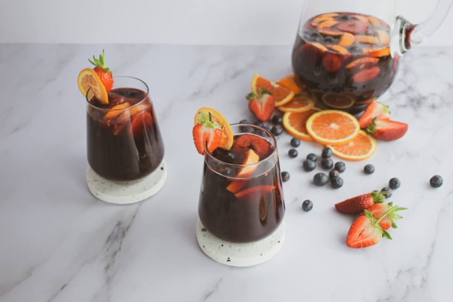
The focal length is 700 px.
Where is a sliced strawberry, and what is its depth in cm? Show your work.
Position in the image: (359, 203)
Opposite edges: (337, 209), (383, 196)
Size in the image = sqrt((383 - 337)^2 + (209 - 196)^2) = 48 px
True size ≈ 5.5 cm
Distance = focal length * true size / size in the image = 700 * 5.5 / 48 = 80.2 cm
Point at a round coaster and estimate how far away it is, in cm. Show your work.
Position in the image: (240, 249)
Opposite edges: (200, 246), (281, 247)
Size in the image = sqrt((281 - 200)^2 + (247 - 246)^2) = 81 px
True size ≈ 8.8 cm
Distance = focal length * true size / size in the image = 700 * 8.8 / 81 = 76.0 cm
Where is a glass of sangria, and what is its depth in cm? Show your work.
Position in the image: (242, 199)
Opposite edges: (235, 264), (249, 125)
Size in the image = sqrt((249 - 235)^2 + (264 - 125)^2) = 140 px
True size ≈ 14.7 cm
Distance = focal length * true size / size in the image = 700 * 14.7 / 140 = 73.5 cm
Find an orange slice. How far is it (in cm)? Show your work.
Position in the image: (332, 127)
Opposite edges: (306, 126), (360, 128)
Size in the image = sqrt((360 - 306)^2 + (128 - 126)^2) = 54 px
True size ≈ 7.1 cm
Distance = focal length * true size / size in the image = 700 * 7.1 / 54 = 92.0 cm
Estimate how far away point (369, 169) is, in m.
0.87
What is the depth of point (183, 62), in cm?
110.4
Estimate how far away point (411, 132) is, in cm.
95.6
